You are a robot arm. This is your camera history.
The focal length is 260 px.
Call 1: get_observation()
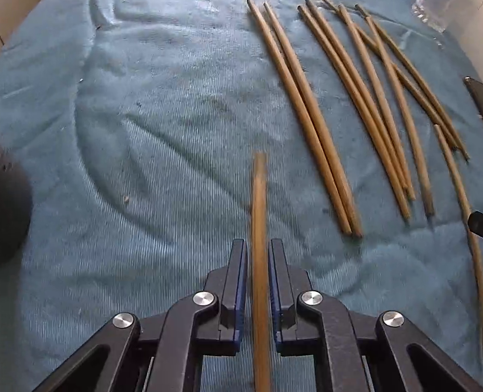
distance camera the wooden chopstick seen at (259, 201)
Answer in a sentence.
The estimated depth of the wooden chopstick seen at (259, 201) from the camera is 5.7 inches.

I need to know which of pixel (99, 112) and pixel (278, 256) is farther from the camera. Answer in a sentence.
Of pixel (99, 112) and pixel (278, 256), the one farther from the camera is pixel (99, 112).

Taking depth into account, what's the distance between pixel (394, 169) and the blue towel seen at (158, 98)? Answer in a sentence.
The 3D distance between pixel (394, 169) and the blue towel seen at (158, 98) comes to 7.1 inches.

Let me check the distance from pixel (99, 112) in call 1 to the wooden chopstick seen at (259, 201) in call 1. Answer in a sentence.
From pixel (99, 112) in call 1 to the wooden chopstick seen at (259, 201) in call 1 it is 4.8 inches.

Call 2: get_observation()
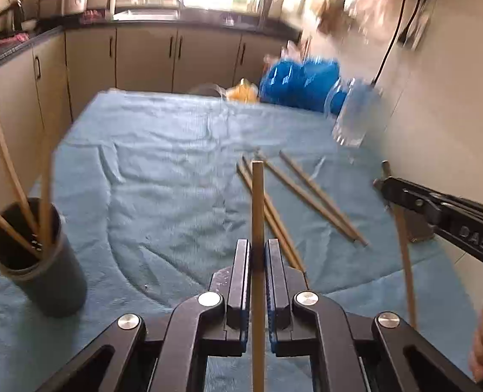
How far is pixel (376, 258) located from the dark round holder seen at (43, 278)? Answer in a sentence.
Taking depth into account, pixel (376, 258) and the dark round holder seen at (43, 278) are 16.1 inches apart.

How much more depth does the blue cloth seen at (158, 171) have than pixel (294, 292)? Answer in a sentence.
How much farther the blue cloth seen at (158, 171) is than pixel (294, 292) from the camera: 12.2 inches.

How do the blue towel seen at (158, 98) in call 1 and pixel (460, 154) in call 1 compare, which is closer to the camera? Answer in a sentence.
When the blue towel seen at (158, 98) in call 1 and pixel (460, 154) in call 1 are compared by distance to the camera, the closer is the blue towel seen at (158, 98) in call 1.

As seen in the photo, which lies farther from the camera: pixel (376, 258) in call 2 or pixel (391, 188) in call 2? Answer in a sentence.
In terms of distance to the camera, between pixel (376, 258) in call 2 and pixel (391, 188) in call 2 the larger belongs to pixel (376, 258) in call 2.

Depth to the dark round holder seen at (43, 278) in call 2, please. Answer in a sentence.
The scene depth at the dark round holder seen at (43, 278) in call 2 is 6.4 inches.

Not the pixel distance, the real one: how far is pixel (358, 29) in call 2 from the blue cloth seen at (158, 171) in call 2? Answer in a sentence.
The real-world distance between pixel (358, 29) in call 2 and the blue cloth seen at (158, 171) in call 2 is approximately 35.7 inches.

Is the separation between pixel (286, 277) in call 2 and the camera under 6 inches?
Yes

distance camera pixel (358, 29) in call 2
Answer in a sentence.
The estimated depth of pixel (358, 29) in call 2 from the camera is 30.6 inches.

